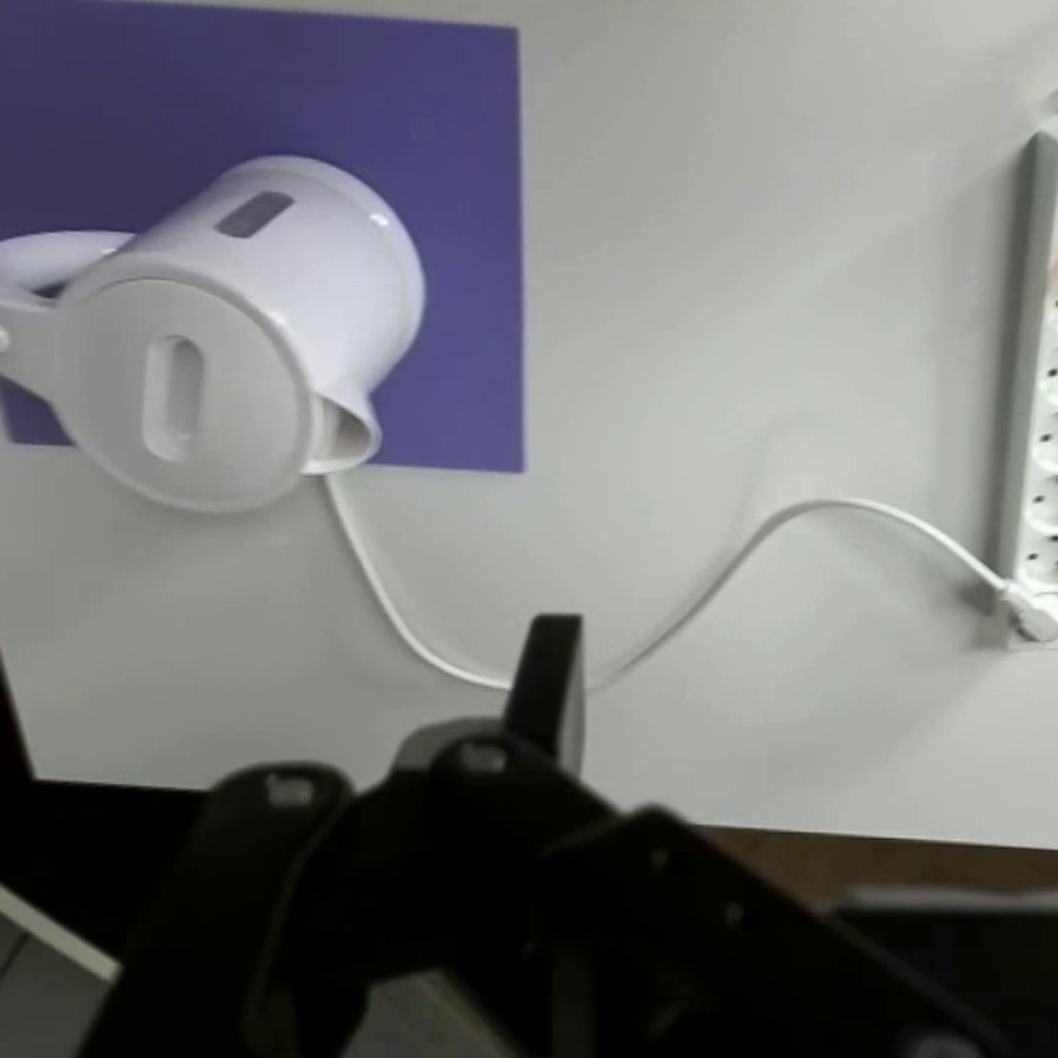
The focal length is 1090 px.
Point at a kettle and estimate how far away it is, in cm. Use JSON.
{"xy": [227, 328], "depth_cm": 45.6}
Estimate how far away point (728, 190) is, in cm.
60.5
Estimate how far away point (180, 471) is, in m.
0.49
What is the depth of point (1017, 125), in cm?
58.8
